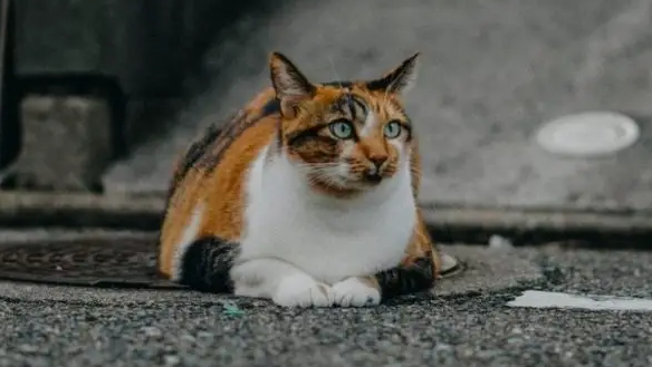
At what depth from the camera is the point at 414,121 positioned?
26.6 ft

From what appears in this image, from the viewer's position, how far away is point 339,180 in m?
4.83

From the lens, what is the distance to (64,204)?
777cm

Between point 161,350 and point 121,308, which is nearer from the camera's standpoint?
point 161,350

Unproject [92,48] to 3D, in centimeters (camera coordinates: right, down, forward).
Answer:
(-122, -70, 839)

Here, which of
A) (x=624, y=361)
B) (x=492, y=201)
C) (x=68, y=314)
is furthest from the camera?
(x=492, y=201)

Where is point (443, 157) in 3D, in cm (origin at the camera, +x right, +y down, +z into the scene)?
(58, -13, 786)

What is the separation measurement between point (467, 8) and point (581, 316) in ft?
13.6

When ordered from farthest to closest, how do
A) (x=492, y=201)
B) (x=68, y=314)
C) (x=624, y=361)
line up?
(x=492, y=201) → (x=68, y=314) → (x=624, y=361)

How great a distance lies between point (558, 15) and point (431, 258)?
364 cm

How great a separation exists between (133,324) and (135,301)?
41 cm

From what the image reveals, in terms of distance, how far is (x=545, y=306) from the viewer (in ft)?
17.1

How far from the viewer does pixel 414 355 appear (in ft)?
13.7

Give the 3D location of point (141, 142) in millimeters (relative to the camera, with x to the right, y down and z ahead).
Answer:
(-972, -217, 8474)

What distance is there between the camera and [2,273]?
5728mm

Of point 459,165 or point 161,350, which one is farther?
point 459,165

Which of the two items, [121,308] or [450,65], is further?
[450,65]

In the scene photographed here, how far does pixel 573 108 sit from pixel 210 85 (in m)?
1.98

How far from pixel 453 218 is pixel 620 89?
1441 mm

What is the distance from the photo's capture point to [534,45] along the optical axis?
854 cm

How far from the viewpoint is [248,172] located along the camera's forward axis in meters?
5.22

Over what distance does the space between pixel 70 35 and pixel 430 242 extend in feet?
11.5

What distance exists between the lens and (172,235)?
5.61 metres
